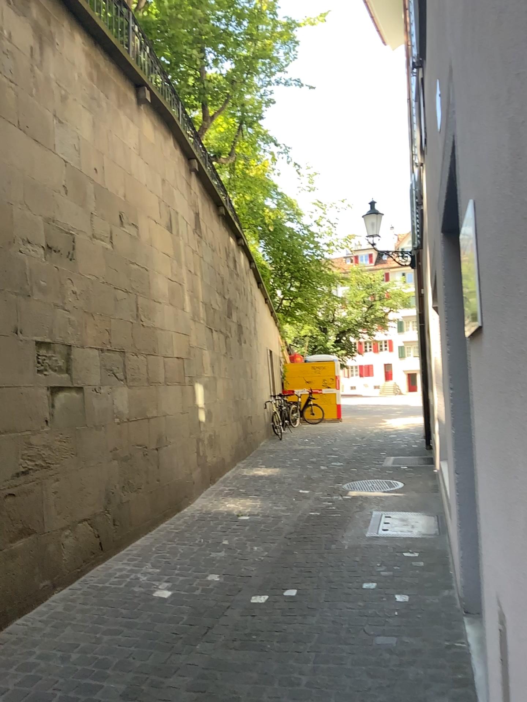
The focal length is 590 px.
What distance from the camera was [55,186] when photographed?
14.1ft

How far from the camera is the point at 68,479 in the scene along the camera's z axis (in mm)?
4109

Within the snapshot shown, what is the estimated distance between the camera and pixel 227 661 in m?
2.85

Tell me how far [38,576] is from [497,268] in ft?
11.8

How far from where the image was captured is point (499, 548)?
1.03 metres

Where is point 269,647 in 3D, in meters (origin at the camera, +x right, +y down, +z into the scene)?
(0.02, 1.51, 2.96)

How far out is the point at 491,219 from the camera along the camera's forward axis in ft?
3.29

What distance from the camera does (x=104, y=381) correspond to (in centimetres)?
473

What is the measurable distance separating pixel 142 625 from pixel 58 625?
487 millimetres

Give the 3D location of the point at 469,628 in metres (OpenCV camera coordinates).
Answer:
(1.03, 1.40, 2.94)

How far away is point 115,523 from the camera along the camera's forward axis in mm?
4707

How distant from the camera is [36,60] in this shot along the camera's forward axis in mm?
4281

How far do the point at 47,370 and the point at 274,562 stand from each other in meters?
2.11

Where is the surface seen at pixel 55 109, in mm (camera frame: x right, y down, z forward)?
(-1623, -1854, 4539)

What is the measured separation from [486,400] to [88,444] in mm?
3757

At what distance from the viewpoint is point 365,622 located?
316cm

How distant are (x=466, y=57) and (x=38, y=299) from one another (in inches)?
130

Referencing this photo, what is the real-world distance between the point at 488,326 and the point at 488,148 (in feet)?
1.03

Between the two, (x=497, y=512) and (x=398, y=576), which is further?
(x=398, y=576)
